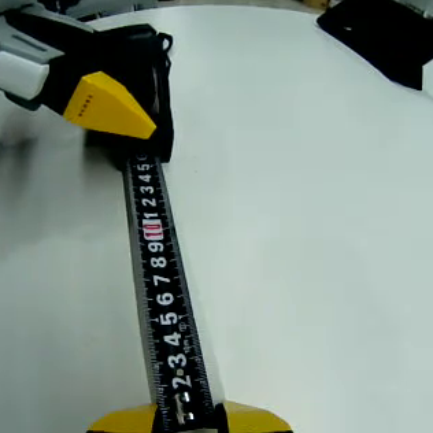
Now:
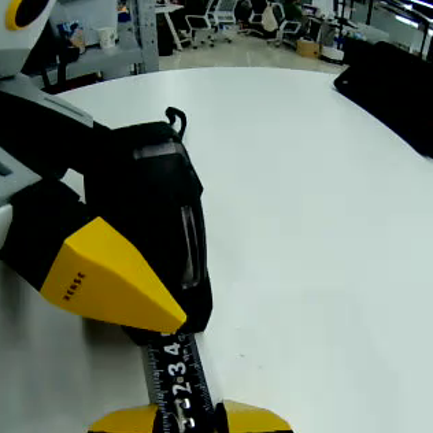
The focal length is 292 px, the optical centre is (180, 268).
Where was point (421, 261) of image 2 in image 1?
[371, 145]
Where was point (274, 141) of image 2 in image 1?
[248, 57]
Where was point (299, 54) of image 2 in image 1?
[306, 4]
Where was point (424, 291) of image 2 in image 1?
[371, 164]
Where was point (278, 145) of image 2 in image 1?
[251, 60]
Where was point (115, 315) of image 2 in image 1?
[106, 124]
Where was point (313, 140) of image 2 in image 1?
[284, 58]
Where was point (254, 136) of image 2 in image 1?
[231, 53]
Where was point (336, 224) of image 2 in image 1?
[291, 110]
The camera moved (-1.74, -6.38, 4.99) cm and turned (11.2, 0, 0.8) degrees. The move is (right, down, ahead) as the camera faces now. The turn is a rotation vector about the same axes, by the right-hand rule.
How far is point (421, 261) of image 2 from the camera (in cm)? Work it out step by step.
In image 1: (371, 145)
Lens distortion: too large to triangulate
Depth by eye ≈ 16.6 cm
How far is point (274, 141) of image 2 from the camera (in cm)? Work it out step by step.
In image 1: (248, 57)
Lens distortion: too large to triangulate
Depth by eye ≈ 25.6 cm
